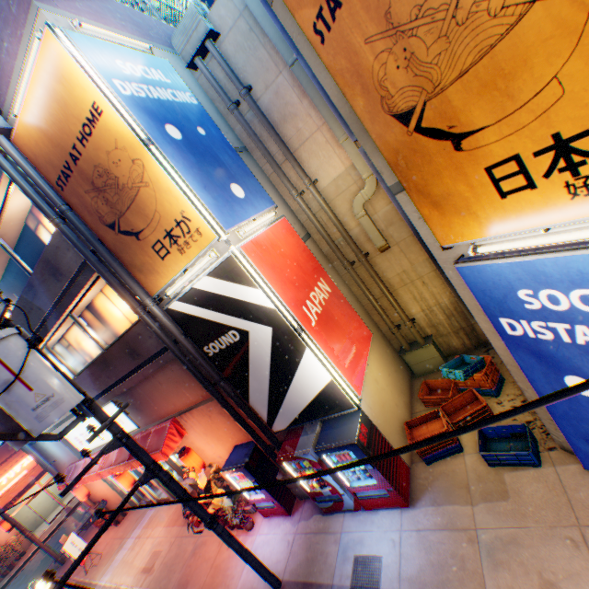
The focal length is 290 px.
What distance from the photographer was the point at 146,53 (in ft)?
21.9

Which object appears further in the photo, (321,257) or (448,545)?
(321,257)

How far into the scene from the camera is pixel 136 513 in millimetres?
14484

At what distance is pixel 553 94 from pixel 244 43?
7640 millimetres

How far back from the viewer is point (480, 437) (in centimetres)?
636

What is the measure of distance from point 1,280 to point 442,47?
15.2m

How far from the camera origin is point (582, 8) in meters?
1.81

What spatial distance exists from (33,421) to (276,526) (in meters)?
6.88

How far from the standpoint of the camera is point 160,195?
5.63 m

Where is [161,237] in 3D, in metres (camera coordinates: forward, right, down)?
(6.10, -2.76, -1.17)

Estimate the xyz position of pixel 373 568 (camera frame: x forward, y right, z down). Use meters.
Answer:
(5.87, 1.57, 5.45)

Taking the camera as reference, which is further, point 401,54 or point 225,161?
point 225,161

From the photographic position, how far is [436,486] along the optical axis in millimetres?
6367

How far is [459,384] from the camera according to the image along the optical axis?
771cm

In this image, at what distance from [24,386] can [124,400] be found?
282 inches

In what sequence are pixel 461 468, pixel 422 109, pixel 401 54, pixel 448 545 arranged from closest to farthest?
pixel 401 54
pixel 422 109
pixel 448 545
pixel 461 468

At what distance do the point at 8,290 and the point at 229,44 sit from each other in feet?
39.0

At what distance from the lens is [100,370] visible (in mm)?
9797

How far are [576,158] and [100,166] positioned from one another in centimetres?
709

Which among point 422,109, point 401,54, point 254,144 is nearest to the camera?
point 401,54

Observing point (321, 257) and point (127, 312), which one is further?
point (127, 312)

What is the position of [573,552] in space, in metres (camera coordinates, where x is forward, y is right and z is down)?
(4.34, 4.12, 3.81)

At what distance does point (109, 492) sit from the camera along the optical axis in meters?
15.3
